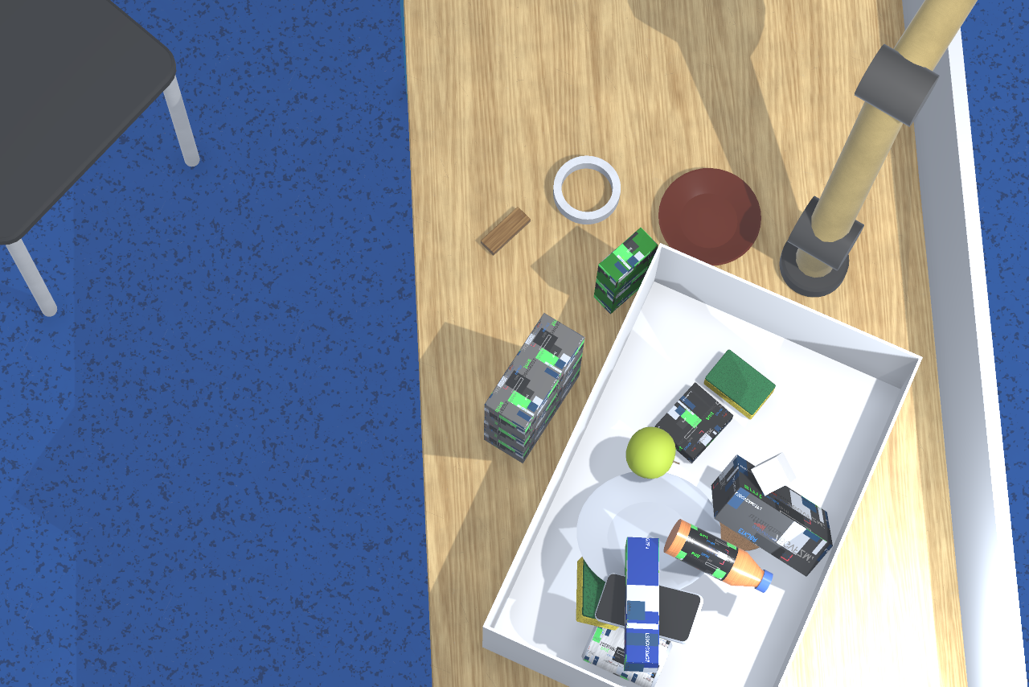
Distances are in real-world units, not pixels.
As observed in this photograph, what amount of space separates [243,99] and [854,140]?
5.642 ft

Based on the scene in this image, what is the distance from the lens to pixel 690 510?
380.3 centimetres

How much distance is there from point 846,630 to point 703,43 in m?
0.91

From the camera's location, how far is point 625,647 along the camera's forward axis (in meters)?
3.64

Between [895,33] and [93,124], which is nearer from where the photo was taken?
[895,33]

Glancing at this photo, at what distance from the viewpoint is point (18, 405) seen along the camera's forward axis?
482.9 cm

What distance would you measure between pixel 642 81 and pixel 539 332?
0.52m

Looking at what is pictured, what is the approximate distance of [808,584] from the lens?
12.611 feet

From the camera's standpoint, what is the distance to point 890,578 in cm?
385.1

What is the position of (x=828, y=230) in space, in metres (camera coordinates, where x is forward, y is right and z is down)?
(3.763, 0.438, -0.158)

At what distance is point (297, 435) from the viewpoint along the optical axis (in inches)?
189.82

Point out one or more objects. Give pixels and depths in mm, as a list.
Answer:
- cube (773,473): 3728 mm

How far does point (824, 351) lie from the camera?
12.848ft

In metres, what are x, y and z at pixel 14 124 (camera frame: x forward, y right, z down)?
(4.486, -0.832, -0.364)

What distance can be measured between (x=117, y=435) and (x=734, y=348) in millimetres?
1363

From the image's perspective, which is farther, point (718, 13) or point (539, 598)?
point (718, 13)

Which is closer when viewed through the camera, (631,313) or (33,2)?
(631,313)

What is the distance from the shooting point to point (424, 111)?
4.03 metres
